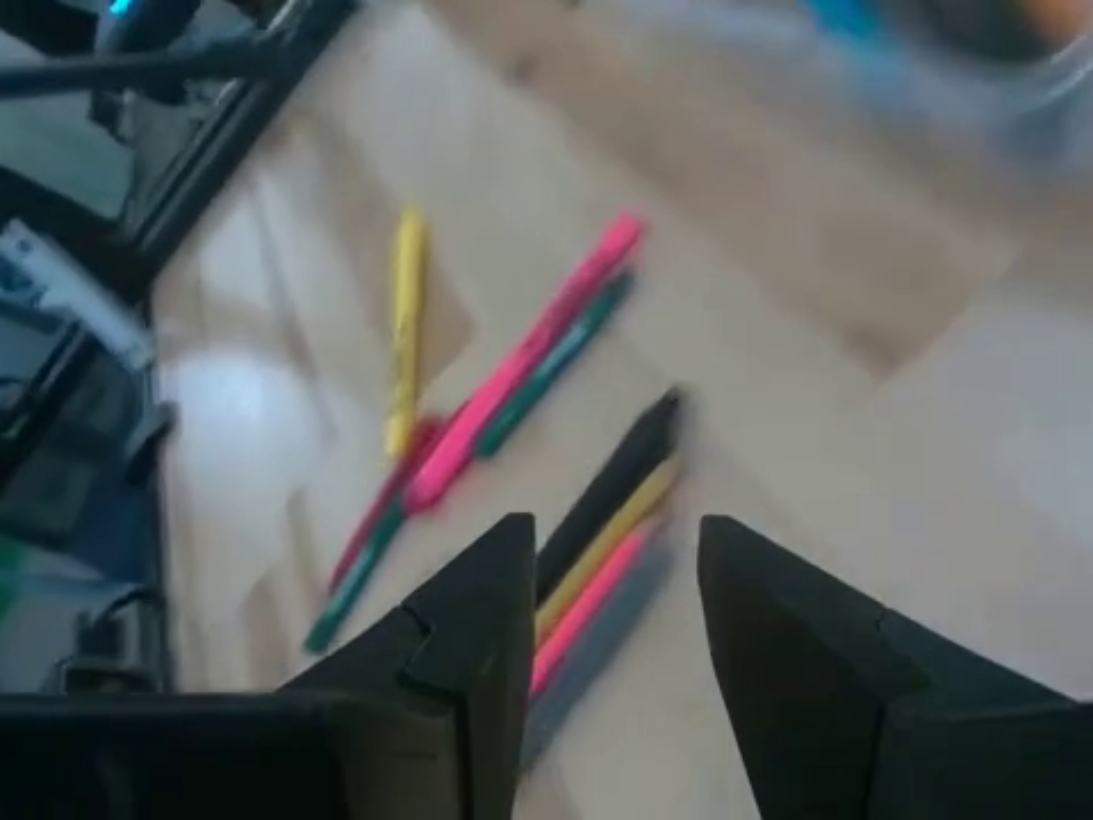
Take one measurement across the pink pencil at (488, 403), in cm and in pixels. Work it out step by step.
Real span ~ 13.9 cm
Endpoints: (409, 507), (633, 217)
Apparent span = sqrt((633 - 409)**2 + (507 - 217)**2) = 366 px
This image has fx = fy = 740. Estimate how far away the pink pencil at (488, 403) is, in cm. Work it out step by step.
Depth = focal length * real span / apparent span = 740 * 13.9 / 366 = 28.1 cm
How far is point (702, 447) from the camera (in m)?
0.222
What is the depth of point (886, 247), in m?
0.208
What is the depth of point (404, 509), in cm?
29.6
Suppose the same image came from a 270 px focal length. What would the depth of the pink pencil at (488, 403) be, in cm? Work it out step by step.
Depth = focal length * real span / apparent span = 270 * 13.9 / 366 = 10.3 cm
